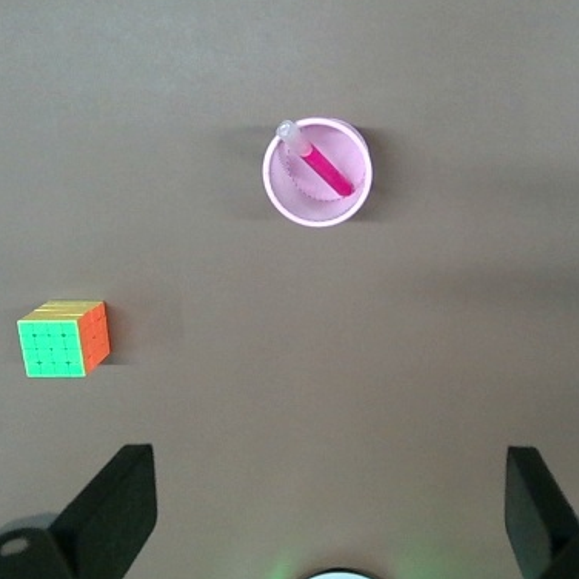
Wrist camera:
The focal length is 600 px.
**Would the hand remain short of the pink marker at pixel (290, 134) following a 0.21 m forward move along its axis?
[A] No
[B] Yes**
[B] Yes

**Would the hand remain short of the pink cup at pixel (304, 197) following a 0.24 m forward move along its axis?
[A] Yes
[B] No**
[A] Yes

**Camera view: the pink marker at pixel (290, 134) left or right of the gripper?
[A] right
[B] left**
[B] left

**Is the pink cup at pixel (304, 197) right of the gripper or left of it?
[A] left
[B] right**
[A] left

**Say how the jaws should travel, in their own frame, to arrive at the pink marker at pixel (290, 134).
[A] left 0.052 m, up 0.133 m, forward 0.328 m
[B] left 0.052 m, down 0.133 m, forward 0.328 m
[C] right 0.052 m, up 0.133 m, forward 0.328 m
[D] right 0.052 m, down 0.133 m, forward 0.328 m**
[A] left 0.052 m, up 0.133 m, forward 0.328 m

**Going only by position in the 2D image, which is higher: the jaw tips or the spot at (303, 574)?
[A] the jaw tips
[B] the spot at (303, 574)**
[A] the jaw tips

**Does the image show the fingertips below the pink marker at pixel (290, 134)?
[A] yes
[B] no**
[A] yes

